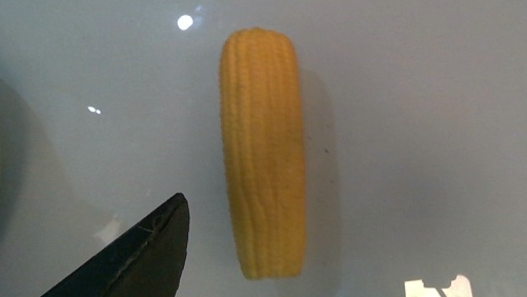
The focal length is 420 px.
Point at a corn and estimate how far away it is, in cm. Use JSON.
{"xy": [261, 112], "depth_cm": 21.2}
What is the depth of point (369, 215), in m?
0.256
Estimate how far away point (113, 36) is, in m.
0.286
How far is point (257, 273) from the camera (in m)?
0.208
